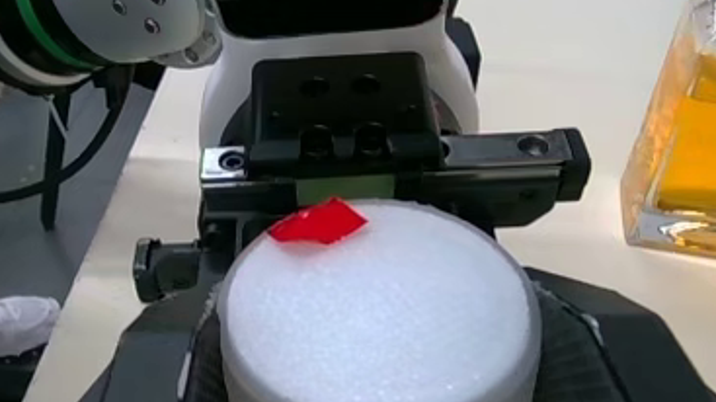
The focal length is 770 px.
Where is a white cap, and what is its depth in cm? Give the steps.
Pixel: (383, 348)
Endpoints: (229, 393), (534, 371)
Size in the image = √((534 − 229)² + (393 − 371)²) = 306 px
True size ≈ 3.3 cm
Depth = focal length × true size / size in the image = 770 × 3.3 / 306 = 8.3 cm
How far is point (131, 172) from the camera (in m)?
0.420
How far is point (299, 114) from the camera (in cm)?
14.2
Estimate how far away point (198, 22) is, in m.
0.248
